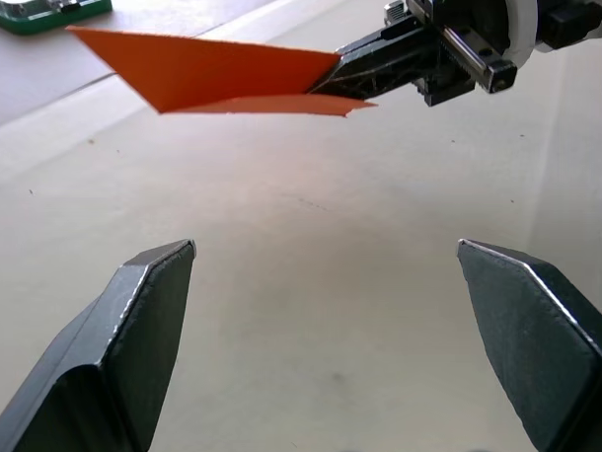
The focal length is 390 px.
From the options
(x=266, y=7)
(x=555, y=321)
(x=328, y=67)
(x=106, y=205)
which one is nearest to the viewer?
(x=555, y=321)

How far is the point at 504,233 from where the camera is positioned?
0.249 meters

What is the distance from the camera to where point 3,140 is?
0.250m

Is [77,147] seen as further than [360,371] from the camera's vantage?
Yes

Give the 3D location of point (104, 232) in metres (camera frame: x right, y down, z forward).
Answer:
(-0.109, 0.004, 0.213)

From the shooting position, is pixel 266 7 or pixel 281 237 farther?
pixel 266 7

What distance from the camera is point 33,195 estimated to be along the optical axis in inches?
8.79

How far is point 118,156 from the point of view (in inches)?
10.05

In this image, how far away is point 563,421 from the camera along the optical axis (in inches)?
2.52

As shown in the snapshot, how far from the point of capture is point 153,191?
0.239 metres

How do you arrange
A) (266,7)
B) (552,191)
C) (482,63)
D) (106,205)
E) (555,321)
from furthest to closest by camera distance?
(266,7) → (552,191) → (106,205) → (482,63) → (555,321)

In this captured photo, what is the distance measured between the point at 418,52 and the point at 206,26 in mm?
254

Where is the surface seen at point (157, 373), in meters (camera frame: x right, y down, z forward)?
(-0.027, 0.028, 0.074)

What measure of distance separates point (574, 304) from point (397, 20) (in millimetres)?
170

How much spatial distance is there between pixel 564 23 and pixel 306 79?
0.115 m

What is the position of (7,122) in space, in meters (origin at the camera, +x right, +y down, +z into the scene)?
(-0.201, -0.071, 0.262)

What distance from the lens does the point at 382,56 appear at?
186 millimetres

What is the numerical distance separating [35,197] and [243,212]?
120mm

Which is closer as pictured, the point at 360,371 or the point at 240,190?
the point at 360,371

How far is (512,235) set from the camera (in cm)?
24.8

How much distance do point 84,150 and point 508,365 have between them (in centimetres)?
26.7

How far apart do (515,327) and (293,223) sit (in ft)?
0.551

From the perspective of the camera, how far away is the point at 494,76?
15.2cm
